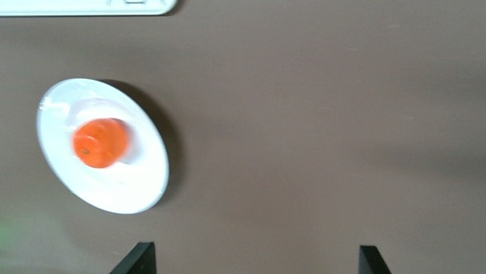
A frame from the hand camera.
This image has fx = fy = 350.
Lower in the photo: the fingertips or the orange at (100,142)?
The fingertips.
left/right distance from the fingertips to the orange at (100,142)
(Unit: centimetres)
24.5 cm to the left.
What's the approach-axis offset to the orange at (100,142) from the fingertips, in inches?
Roughly 12.9 in.
